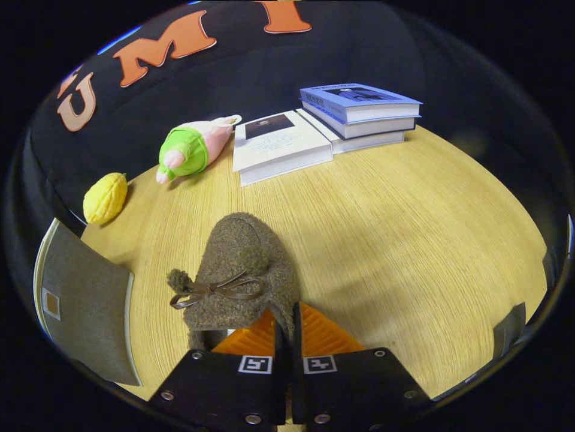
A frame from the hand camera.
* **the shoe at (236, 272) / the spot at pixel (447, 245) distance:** 21.5 cm
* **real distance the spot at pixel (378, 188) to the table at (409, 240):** 9.6 cm
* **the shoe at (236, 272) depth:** 13.0 cm
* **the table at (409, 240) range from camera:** 18.1 cm
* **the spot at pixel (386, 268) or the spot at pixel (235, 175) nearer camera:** The spot at pixel (386, 268)
